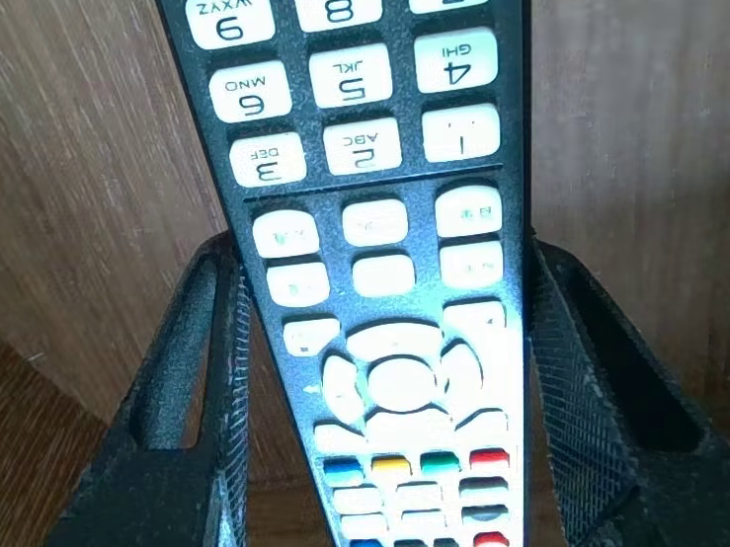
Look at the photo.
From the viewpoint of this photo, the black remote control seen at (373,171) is 9 centimeters away.
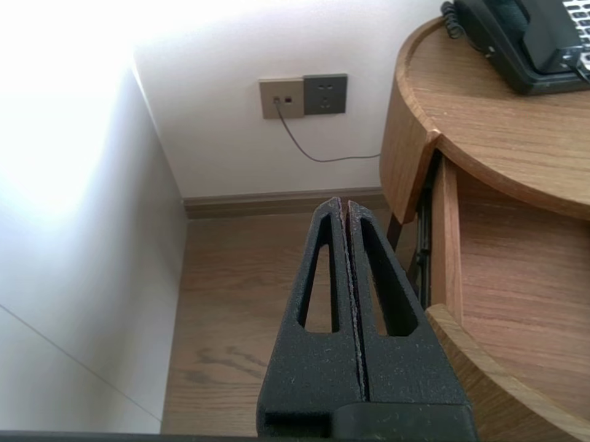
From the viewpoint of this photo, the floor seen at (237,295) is 92 centimeters away.
